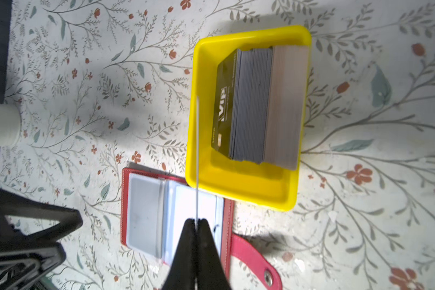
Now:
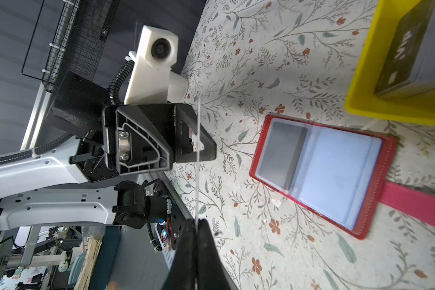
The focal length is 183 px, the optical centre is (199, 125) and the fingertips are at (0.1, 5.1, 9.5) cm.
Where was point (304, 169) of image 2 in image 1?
[170, 232]
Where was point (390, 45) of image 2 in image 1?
[214, 97]
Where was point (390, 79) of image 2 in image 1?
[218, 140]
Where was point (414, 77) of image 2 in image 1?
[232, 152]
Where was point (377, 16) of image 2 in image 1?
[195, 67]
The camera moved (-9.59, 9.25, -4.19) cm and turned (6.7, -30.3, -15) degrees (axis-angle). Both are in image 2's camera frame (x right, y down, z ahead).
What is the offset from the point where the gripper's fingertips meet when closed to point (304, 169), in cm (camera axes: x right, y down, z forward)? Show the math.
Same point in image 1: (170, 232)
Lens distortion: small
Corrected for the turn = (170, 232) rotated by (-6.7, 30.3, 15) degrees = (237, 266)
Parallax in y = 266 - 169 = 97 px
Pixels from centre = 266 - 125 = 141 px
Depth = (focal length * move down - pixels from centre * move ahead) / parallax = (183 * 9.25 - 141 * (-4.19)) / 97 = (1692.75 - (-590.79)) / 97 = 2283.54 / 97 = 23.5 cm
Right of the camera: about 13.6 cm
Down from the camera: about 5.3 cm
From the fingertips = (right, down, depth) - fingertips = (13.6, 5.3, 23.5) - (0.1, 5.1, 9.5) = (13.5, 0.2, 14.0) cm
Between the fingers? no
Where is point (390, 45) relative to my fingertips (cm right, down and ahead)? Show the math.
Same point in image 1: (214, 97)
Lens distortion: small
Corrected for the turn = (214, 97) rotated by (-6.7, 30.3, 15) degrees = (331, 136)
Parallax in y = 136 - 45 = 91 px
Pixels from centre = 136 - 125 = 11 px
Depth = (focal length * move down - pixels from centre * move ahead) / parallax = (183 * 9.25 - 11 * (-4.19)) / 91 = (1692.75 - (-46.09)) / 91 = 1738.84 / 91 = 19.1 cm
Right of the camera: about 20.1 cm
Down from the camera: about -7.8 cm
From the fingertips = (right, down, depth) - fingertips = (20.1, -7.8, 19.1) - (0.1, 5.1, 9.5) = (20.0, -12.9, 9.6) cm
Between the fingers? no
